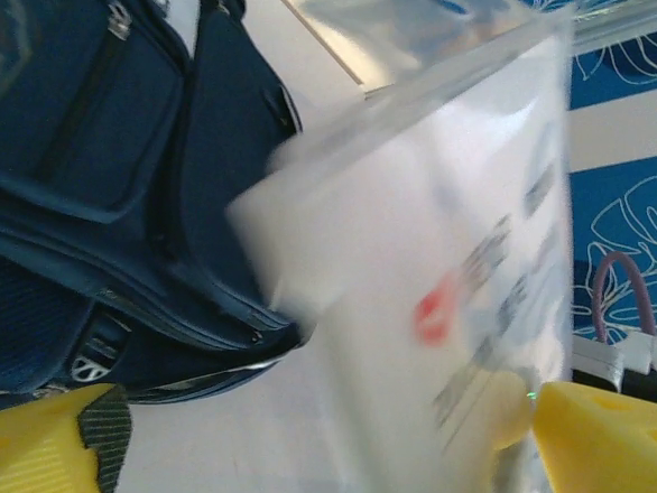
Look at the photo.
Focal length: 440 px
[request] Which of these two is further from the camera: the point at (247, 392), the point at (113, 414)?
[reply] The point at (247, 392) sits farther back.
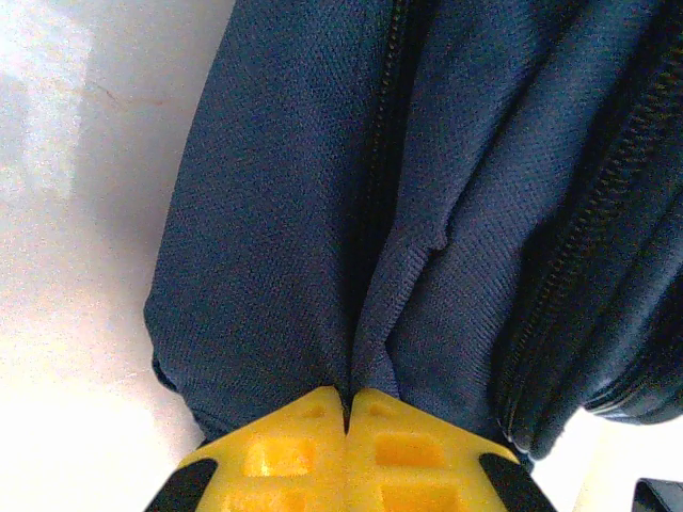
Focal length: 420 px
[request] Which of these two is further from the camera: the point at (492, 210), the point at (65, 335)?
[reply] The point at (65, 335) sits farther back.
